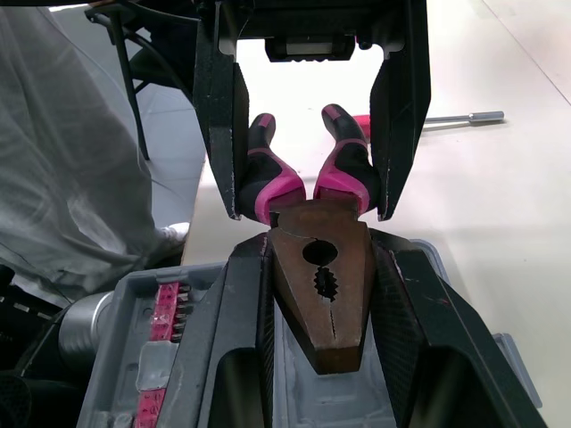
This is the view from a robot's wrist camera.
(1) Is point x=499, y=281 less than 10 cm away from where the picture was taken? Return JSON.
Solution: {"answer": false}
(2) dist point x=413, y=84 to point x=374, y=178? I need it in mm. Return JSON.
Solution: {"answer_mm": 31}
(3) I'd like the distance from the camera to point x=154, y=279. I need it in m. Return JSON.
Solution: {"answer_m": 0.275}
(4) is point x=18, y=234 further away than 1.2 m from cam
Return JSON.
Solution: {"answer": false}
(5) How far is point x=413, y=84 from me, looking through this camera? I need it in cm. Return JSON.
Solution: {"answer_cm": 10.6}
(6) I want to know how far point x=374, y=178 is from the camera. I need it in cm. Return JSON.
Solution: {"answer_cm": 11.1}
